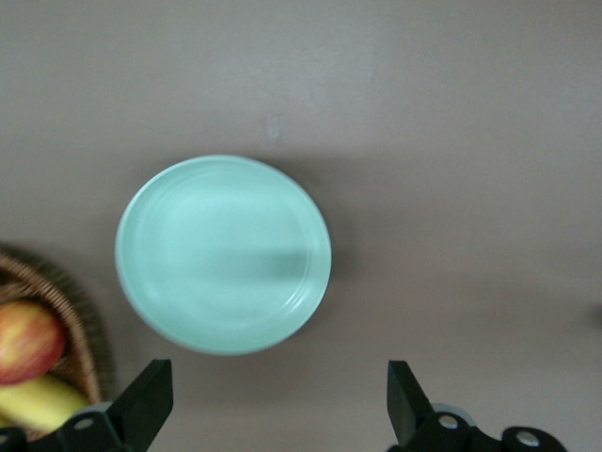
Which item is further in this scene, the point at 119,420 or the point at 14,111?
the point at 14,111

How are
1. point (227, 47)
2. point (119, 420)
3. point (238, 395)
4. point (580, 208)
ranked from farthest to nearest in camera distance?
point (238, 395)
point (580, 208)
point (227, 47)
point (119, 420)

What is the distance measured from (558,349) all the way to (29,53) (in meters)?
0.610

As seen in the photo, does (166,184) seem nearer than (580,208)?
Yes

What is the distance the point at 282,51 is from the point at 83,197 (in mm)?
230

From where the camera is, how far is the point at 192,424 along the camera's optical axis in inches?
16.78

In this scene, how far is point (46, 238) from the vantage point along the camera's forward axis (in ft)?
1.162

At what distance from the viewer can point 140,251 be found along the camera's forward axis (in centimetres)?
34.5

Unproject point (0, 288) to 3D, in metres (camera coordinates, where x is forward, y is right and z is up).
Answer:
(0.355, -0.298, -0.057)

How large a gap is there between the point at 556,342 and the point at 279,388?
0.321m

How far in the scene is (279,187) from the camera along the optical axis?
0.333 meters

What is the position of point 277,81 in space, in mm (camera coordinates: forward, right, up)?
(322, -24, 132)

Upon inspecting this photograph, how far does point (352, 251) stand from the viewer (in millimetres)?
371

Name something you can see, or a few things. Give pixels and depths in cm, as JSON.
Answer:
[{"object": "apple", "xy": [29, 339], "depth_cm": 31.6}, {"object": "banana", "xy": [39, 399], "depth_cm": 35.3}, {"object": "basket", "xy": [39, 282], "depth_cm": 32.9}]

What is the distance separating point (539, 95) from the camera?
0.334m

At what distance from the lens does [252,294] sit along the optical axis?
371 millimetres

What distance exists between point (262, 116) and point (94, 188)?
0.174 meters

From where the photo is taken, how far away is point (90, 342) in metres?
0.389
